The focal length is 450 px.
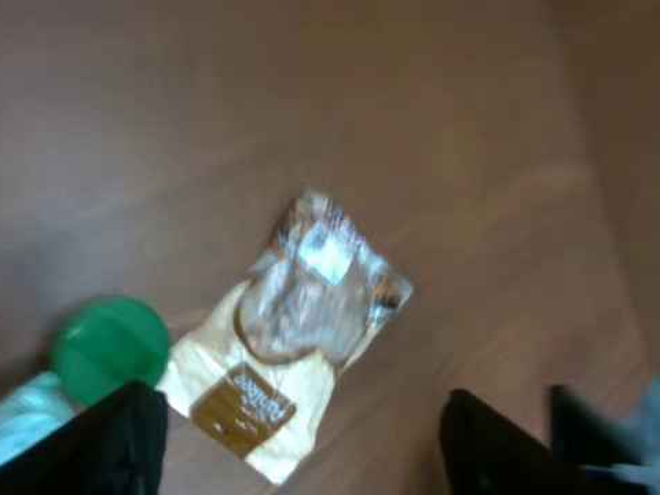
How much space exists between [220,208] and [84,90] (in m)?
0.141

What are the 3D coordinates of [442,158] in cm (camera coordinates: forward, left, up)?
(56.7, -13.8, 11.1)

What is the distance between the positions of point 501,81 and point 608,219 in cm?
33.2

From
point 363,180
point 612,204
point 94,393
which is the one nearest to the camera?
point 94,393

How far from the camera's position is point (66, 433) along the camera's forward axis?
66 millimetres

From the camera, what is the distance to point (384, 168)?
0.508m

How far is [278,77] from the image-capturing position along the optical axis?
44.0 cm

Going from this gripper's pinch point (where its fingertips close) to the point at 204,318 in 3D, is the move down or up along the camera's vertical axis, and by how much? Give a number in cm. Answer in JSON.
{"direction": "down", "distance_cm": 2.5}

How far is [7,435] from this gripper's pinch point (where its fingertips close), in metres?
0.270

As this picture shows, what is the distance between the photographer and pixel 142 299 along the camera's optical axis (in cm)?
34.2

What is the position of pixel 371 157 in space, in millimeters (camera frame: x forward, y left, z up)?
(500, -45, 100)

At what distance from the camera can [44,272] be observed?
306mm

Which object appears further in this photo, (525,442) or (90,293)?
(90,293)

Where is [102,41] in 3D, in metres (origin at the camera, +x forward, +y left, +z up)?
(0.347, 0.184, 0.166)

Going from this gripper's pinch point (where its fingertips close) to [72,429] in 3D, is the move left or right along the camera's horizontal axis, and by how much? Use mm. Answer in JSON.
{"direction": "left", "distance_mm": 33}

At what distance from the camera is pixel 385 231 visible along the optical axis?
0.498 metres

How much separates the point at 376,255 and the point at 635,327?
612 millimetres

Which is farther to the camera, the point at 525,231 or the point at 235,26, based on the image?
the point at 525,231

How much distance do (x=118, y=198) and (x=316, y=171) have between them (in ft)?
0.635

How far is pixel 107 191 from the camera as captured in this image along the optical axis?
0.337m

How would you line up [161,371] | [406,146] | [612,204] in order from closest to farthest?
[161,371], [406,146], [612,204]

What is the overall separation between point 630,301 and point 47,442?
0.939m

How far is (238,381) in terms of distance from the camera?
1.167 feet

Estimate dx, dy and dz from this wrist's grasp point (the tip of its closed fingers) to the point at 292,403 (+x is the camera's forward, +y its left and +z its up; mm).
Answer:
(280, 25, -98)

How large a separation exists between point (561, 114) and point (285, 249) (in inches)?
22.91

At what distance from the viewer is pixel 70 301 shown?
0.313 metres

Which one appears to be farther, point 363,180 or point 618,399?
point 618,399
